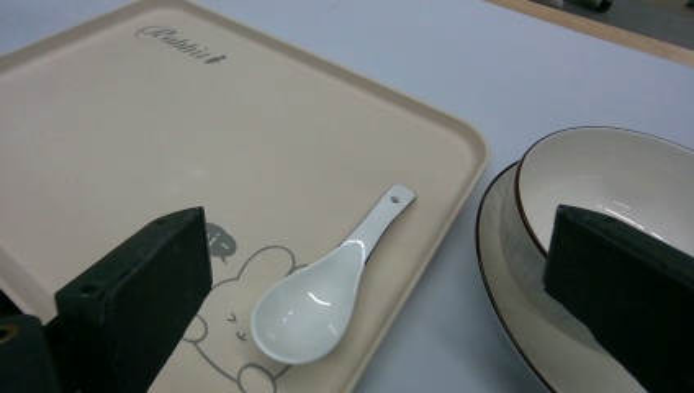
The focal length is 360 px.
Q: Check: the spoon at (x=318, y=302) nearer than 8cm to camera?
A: No.
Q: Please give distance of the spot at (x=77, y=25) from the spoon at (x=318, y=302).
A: 34.7cm.
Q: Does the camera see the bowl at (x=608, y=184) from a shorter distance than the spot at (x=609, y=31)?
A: Yes.
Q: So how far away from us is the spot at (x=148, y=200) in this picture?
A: 22.5cm.
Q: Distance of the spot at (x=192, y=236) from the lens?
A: 8.2cm.
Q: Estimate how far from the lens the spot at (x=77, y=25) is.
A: 32.8cm.
